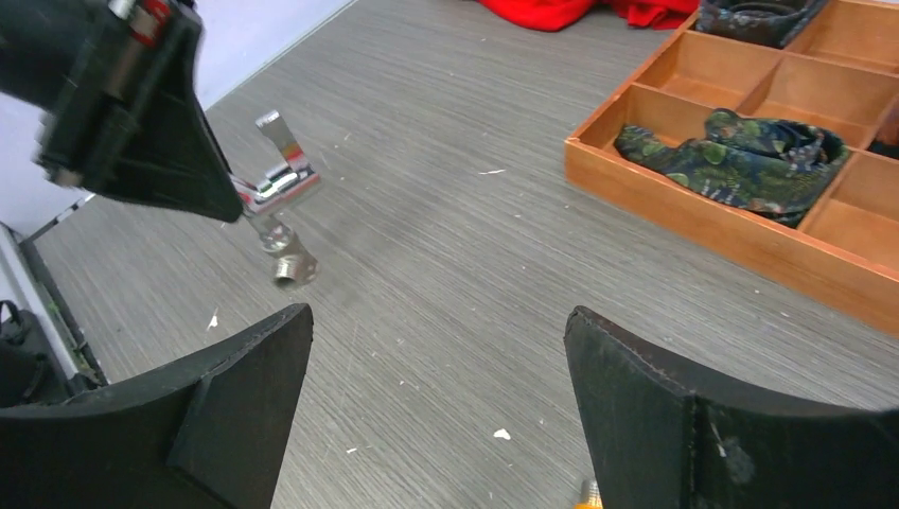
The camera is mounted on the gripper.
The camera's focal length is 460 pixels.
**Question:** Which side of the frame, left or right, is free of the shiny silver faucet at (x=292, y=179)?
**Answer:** right

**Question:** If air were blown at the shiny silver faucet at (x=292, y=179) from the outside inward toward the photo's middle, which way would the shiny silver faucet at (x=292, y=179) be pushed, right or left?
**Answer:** right

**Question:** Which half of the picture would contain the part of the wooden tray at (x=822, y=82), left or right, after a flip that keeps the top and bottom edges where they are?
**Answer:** left

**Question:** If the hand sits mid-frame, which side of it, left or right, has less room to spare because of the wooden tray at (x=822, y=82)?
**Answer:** right

